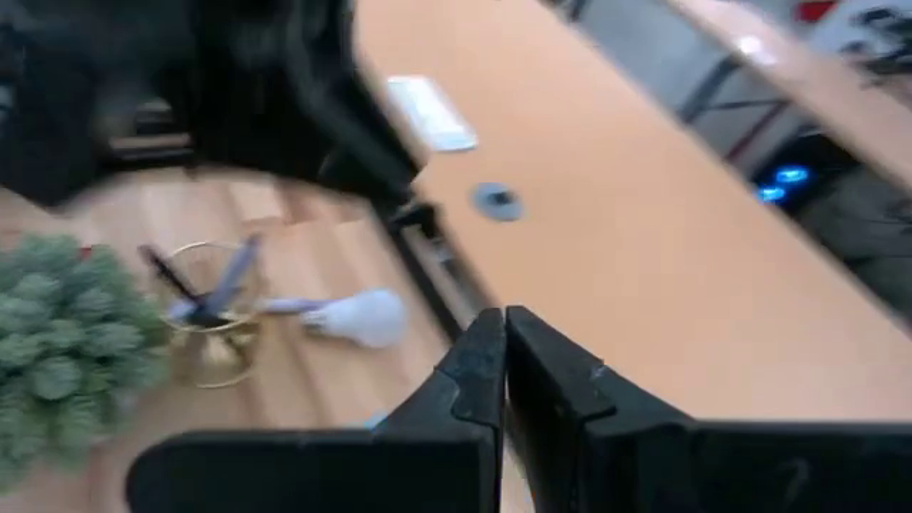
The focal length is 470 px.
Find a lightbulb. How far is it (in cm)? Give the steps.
Pixel: (365, 318)
Edge pixels: (301, 318), (406, 318)
Size in the image = 406 - 301 = 105 px
Actual size ≈ 10.7 cm
Distance = focal length × actual size / size in the image = 470 × 10.7 / 105 = 47.9 cm
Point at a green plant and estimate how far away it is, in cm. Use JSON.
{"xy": [80, 325], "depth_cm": 27.4}
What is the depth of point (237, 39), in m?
0.143
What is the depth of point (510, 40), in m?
1.035
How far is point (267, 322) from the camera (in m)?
0.442
